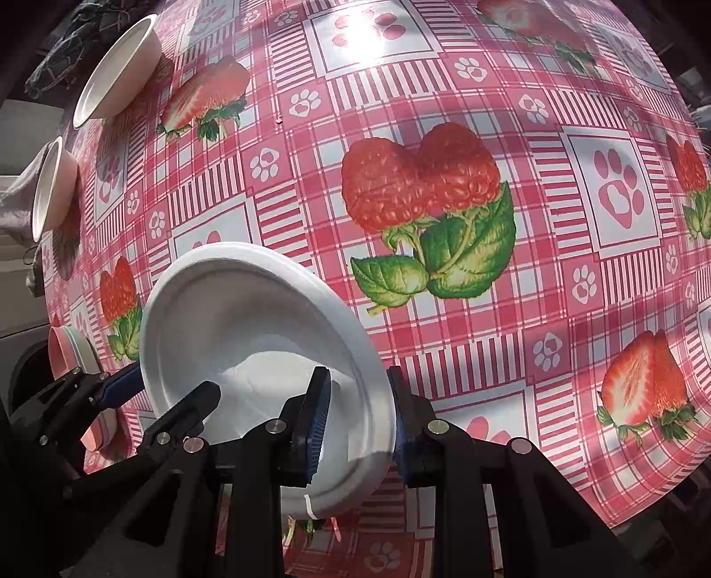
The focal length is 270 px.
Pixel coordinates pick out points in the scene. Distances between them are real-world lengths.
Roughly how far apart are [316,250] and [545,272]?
0.372 ft

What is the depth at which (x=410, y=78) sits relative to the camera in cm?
10.5

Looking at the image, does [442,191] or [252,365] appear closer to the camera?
[442,191]

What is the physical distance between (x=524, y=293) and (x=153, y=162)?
0.251 meters

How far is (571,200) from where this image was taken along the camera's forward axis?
10.1 centimetres

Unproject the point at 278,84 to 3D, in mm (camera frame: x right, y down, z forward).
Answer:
(-46, -126, 116)

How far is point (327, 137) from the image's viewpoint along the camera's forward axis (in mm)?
118

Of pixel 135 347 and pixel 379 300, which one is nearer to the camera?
pixel 379 300

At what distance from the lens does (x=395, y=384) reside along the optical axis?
10.4 cm

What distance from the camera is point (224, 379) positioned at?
0.468 ft

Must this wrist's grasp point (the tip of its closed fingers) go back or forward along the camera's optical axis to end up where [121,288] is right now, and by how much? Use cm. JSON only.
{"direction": "forward", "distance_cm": 3.4}

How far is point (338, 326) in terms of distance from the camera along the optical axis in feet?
0.323

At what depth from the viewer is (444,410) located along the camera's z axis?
13.3 cm

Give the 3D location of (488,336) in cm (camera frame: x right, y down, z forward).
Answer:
(6.3, 1.6, 12.3)

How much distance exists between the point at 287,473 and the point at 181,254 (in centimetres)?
14.4

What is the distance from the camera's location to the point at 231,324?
139 millimetres

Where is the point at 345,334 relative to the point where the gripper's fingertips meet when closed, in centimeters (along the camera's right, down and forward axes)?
(-0.5, -2.5, -3.1)

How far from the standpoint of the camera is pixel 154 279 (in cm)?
15.3

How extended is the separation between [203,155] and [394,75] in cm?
12.0

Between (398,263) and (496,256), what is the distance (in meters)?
0.047

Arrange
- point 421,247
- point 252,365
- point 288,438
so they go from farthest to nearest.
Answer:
point 252,365, point 421,247, point 288,438

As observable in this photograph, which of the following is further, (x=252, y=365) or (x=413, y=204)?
(x=252, y=365)

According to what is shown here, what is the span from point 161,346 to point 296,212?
0.104 meters

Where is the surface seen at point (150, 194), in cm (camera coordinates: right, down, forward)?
(-14.8, -7.8, 14.4)

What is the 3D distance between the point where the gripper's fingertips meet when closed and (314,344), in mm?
29

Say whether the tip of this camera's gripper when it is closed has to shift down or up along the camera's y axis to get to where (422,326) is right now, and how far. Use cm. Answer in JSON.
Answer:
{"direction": "up", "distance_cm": 2.6}

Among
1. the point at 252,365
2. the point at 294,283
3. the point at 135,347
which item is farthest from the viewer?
the point at 135,347
